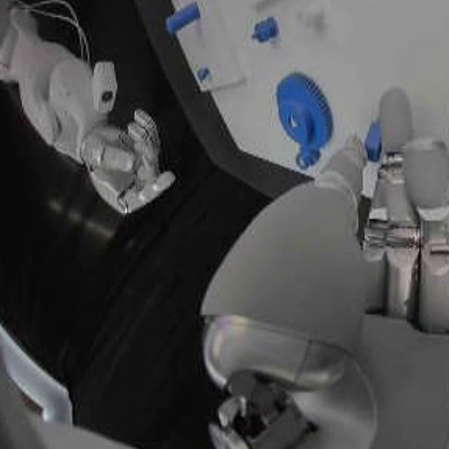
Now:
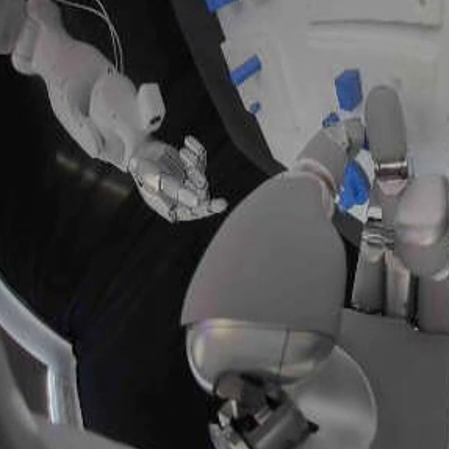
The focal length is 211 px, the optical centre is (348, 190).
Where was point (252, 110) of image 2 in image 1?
[201, 77]
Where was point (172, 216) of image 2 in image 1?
[123, 206]
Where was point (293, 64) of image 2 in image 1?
out of view
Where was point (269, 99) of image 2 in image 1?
[213, 52]
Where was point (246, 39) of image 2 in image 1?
out of view
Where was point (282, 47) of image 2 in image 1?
out of view
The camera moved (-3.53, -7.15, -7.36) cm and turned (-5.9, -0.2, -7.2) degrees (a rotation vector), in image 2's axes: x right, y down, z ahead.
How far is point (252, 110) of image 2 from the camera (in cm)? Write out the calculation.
In image 1: (201, 77)
Lens distortion: too large to triangulate
Depth ≈ 28.1 cm
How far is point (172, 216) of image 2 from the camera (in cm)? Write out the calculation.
In image 1: (123, 206)
Lens distortion: too large to triangulate
Depth ≈ 25.8 cm
